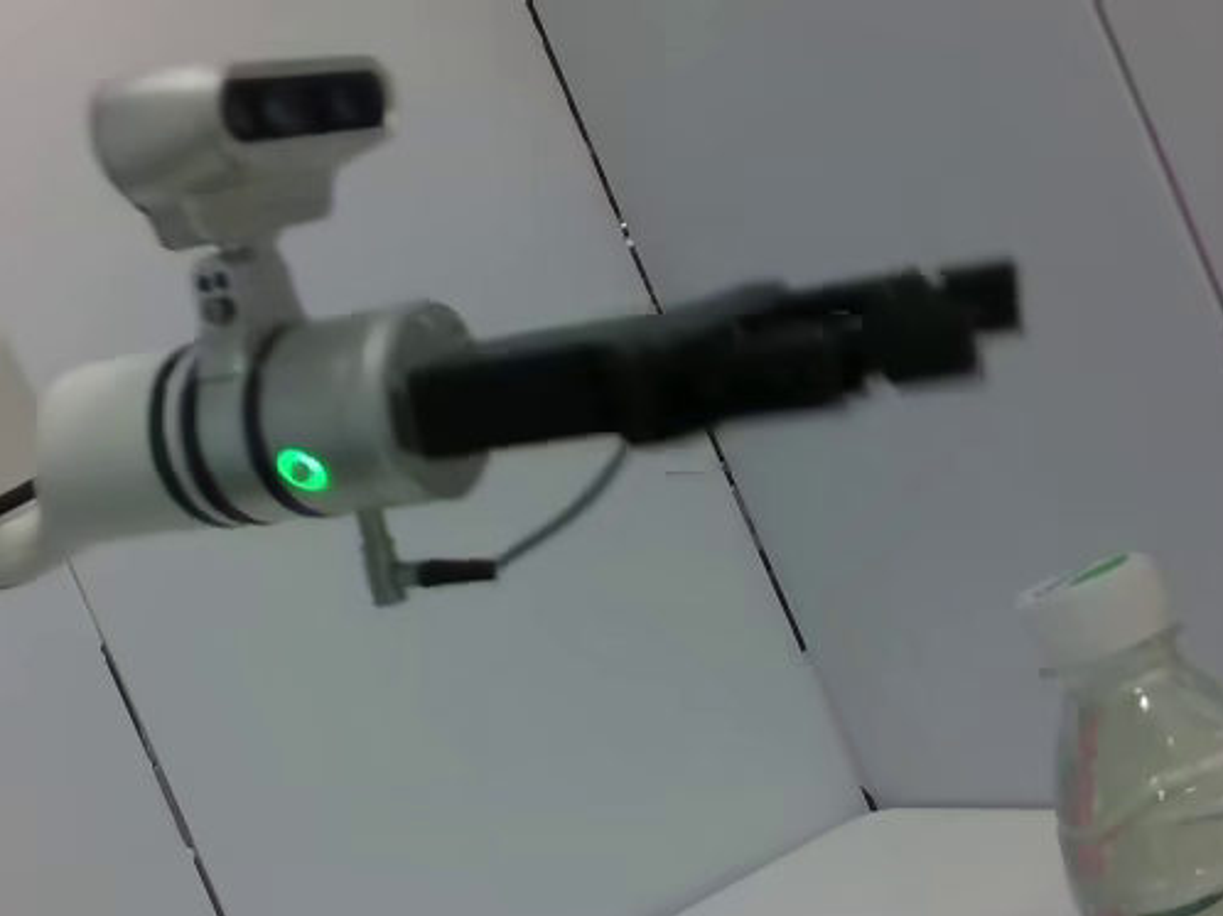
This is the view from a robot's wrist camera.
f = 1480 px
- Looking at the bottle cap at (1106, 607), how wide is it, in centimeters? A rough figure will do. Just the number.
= 2
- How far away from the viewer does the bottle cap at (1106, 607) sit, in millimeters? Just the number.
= 325
